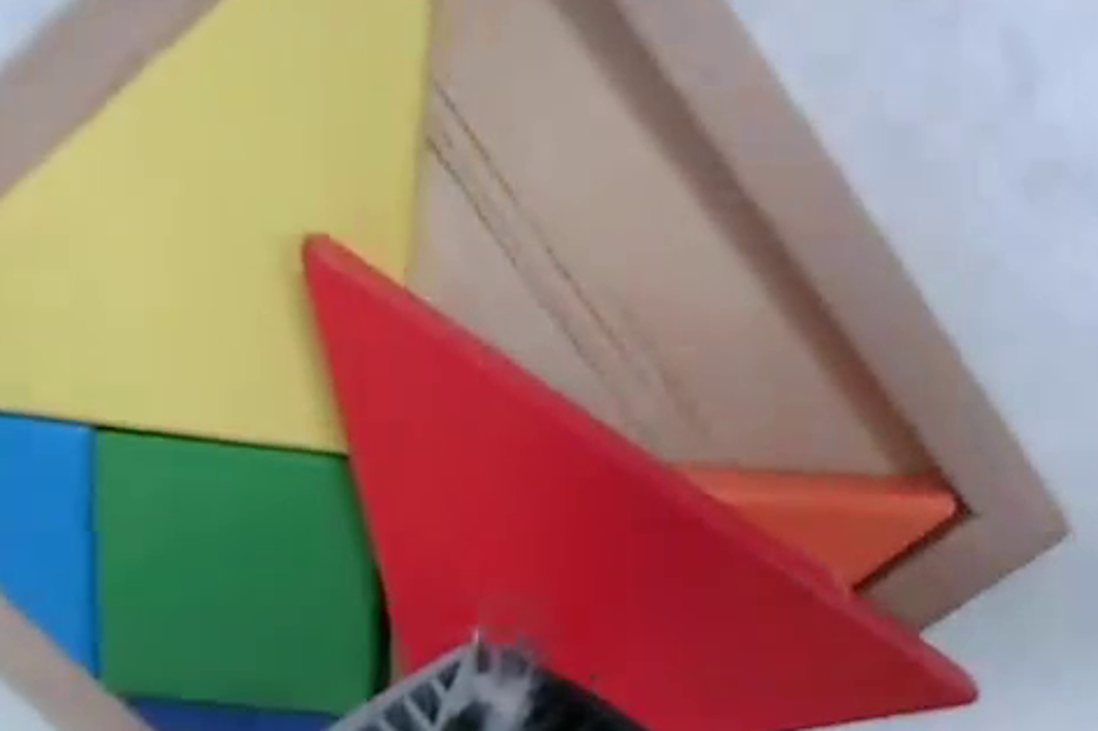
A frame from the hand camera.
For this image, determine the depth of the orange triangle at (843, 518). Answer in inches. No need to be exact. Roughly 5 in from the viewpoint.
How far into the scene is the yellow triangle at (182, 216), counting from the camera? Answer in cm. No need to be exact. Its depth is about 12 cm.
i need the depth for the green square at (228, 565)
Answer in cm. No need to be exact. About 13 cm from the camera.
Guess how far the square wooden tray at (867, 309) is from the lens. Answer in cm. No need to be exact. The depth is 13 cm.
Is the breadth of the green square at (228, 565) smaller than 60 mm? yep
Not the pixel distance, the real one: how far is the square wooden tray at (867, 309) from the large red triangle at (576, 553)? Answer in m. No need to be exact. Approximately 0.05 m.
